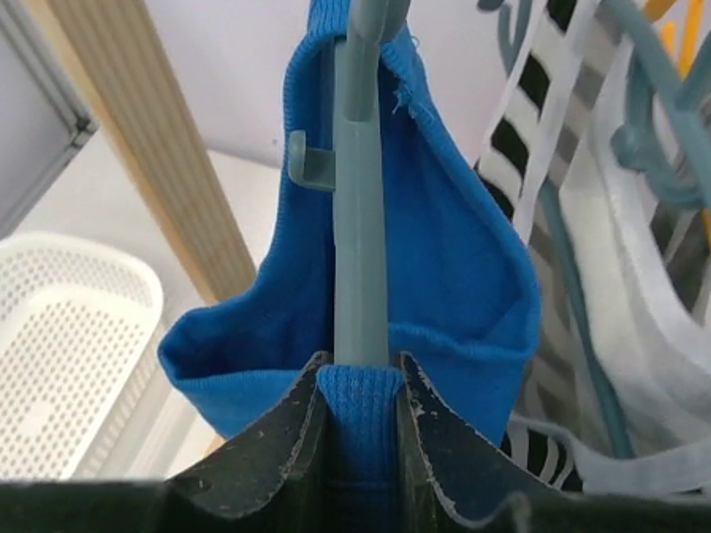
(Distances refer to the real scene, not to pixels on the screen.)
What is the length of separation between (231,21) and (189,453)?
0.455 m

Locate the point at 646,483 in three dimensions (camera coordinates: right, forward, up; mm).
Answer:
(93, 192, -69)

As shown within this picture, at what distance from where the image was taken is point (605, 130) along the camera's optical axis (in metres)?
0.244

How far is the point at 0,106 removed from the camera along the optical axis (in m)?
0.833

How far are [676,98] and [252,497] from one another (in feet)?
0.561

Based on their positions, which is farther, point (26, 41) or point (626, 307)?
point (26, 41)

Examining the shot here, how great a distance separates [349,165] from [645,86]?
0.126 m

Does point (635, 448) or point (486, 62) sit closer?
point (635, 448)

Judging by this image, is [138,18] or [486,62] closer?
[138,18]

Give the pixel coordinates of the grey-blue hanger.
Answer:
(360, 176)

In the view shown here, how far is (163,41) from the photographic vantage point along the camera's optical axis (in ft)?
2.419

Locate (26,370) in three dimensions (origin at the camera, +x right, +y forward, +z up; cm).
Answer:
(-36.8, 70.3, -11.7)

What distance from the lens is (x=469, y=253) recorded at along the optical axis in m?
0.187

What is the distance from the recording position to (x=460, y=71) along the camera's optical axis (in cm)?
60.0

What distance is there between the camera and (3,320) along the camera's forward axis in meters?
0.727

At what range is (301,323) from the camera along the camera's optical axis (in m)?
0.215

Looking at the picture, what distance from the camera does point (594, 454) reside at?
0.233 metres

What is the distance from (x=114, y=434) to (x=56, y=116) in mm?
520
